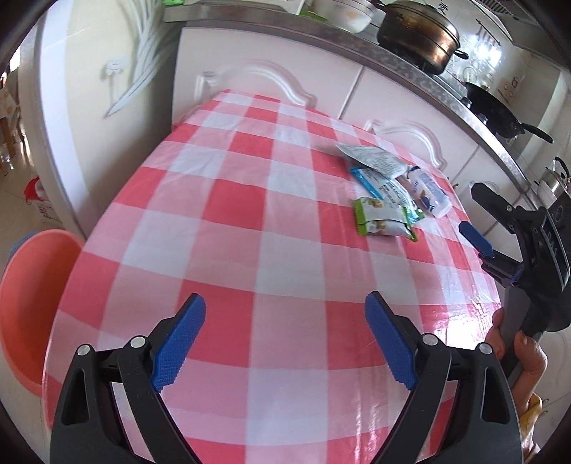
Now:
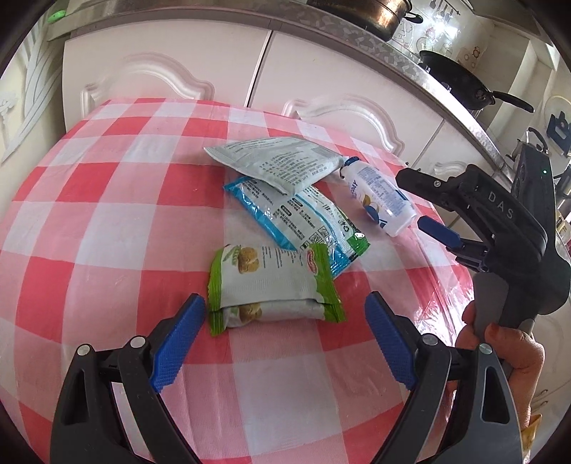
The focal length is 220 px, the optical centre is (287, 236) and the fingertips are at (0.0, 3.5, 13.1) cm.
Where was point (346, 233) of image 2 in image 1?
[413, 207]
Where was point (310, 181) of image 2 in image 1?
[396, 175]
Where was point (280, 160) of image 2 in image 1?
[379, 161]
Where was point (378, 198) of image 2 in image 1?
[430, 192]
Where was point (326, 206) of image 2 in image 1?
[404, 190]
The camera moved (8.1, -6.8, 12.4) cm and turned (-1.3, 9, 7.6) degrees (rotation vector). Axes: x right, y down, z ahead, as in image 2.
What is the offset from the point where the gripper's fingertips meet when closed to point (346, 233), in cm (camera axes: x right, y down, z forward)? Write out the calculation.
Match in image 1: (413, 207)
Lens distortion: too large to triangulate
Depth by eye ~ 17.9 cm
Right of the camera = (x - centre x) * depth / focal length = (346 - 287) * 17.9 / 220 = 4.8 cm
Down from the camera = (y - centre y) * depth / focal length = (233 - 236) * 17.9 / 220 = -0.2 cm
Offset = (right, down, depth) - fingertips = (4.8, -0.2, 17.9) - (0.0, 3.5, 13.1) = (4.8, -3.7, 4.8) cm
Between the fingers? no
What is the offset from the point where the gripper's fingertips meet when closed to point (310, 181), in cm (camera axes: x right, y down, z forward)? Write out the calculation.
Match in image 1: (396, 175)
Lens distortion: too large to triangulate
Depth by eye ~ 18.3 cm
Right of the camera ~ 2.0 cm
Down from the camera ~ -4.7 cm
Offset = (right, down, depth) - fingertips = (2.0, -4.7, 18.3) - (0.0, 3.5, 13.1) = (2.0, -8.2, 5.2) cm
Between the fingers? no
